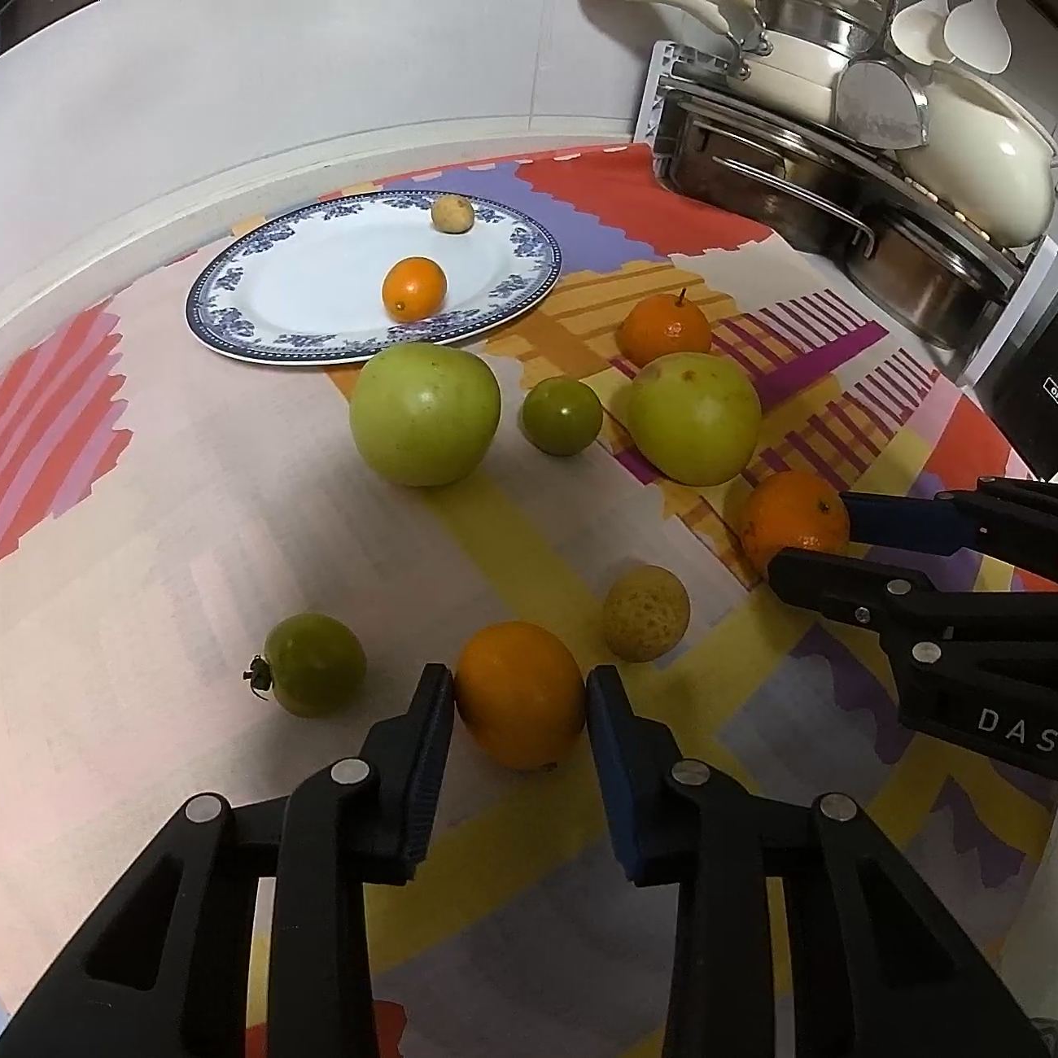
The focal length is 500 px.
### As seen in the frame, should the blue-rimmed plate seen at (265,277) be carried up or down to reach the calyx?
down

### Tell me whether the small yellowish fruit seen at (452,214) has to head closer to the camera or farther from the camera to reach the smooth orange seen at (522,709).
closer

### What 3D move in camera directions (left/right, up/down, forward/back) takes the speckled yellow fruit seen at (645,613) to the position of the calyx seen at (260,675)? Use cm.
left 10.1, then down 1.5, then back 1.9

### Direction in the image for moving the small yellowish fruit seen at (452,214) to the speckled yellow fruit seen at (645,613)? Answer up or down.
down

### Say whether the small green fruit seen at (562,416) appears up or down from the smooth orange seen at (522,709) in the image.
up

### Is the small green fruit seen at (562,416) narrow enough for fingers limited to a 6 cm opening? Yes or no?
yes

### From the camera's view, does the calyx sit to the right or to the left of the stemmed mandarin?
left

